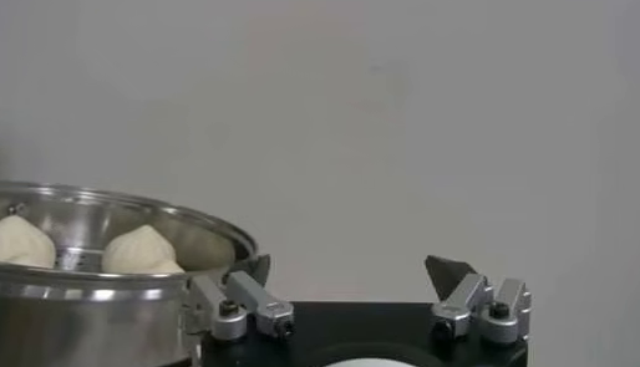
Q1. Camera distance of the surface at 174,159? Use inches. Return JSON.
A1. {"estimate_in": 27.9}

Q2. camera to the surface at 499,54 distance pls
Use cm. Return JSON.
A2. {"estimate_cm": 51.3}

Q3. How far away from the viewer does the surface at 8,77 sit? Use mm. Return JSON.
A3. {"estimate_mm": 892}

